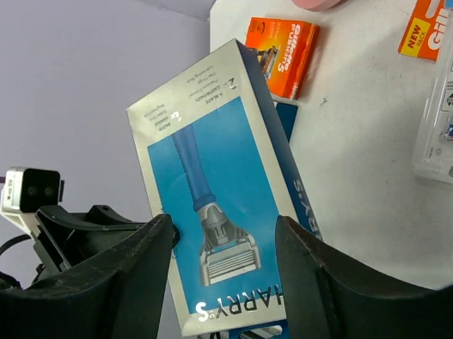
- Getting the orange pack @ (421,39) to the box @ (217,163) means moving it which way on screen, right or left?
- Left
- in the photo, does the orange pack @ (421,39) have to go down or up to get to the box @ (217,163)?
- Down
